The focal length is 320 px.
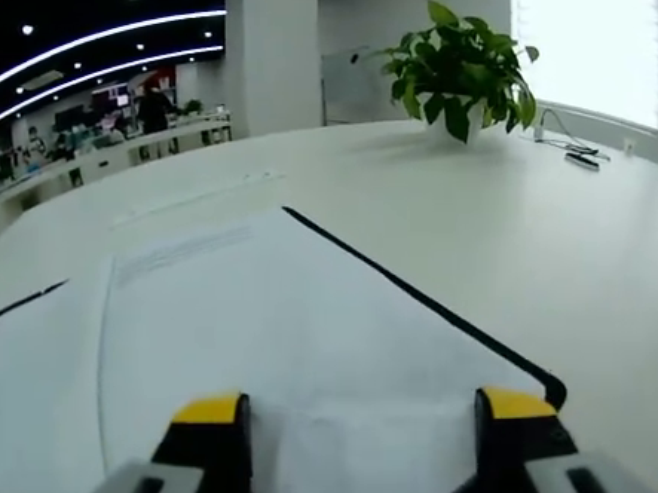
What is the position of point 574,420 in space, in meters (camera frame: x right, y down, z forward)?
(0.110, 0.081, 0.093)

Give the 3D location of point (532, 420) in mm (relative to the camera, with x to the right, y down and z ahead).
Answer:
(62, 55, 71)

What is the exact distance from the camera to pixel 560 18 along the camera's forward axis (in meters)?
1.25

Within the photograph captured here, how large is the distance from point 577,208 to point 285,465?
17.00 inches

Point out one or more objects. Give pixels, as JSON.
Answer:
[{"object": "plant", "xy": [456, 66]}]

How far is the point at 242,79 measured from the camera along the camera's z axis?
2.40 m

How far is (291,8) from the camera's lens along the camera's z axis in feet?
7.37

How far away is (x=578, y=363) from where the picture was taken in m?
0.12

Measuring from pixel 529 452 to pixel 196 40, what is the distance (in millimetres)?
7462

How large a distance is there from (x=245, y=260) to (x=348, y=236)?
0.10m

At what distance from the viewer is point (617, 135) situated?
1.25 m

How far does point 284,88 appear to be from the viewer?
2587mm

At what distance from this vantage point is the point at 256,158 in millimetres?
655

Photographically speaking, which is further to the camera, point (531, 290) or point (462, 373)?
point (531, 290)

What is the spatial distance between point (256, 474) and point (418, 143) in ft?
2.47

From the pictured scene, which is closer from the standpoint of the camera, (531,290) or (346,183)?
(531,290)

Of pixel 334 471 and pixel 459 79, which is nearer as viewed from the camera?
pixel 334 471

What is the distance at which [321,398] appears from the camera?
11.9 cm
